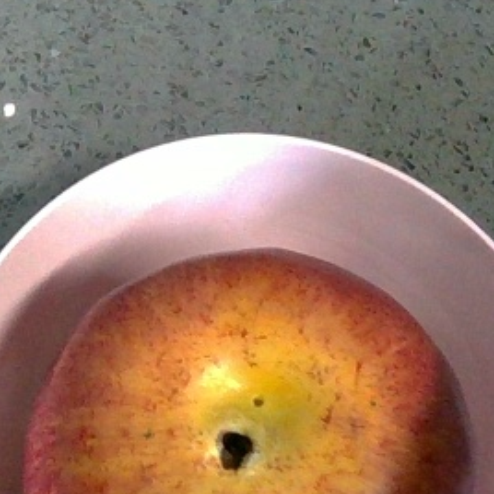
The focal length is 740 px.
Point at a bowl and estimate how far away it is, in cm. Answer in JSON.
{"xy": [198, 196], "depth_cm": 16.0}
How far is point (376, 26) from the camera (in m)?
0.228
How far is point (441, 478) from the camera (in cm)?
10.2
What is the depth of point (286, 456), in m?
0.100
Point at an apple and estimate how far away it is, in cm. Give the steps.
Position in the image: (247, 448)
Opposite edges: (26, 450), (469, 450)
Span in pixels = 469 − 26 = 443 px
Actual span ≈ 6.5 cm
Distance from the camera = focal length × actual span ÷ span in pixels = 740 × 6.5 ÷ 443 = 10.9 cm
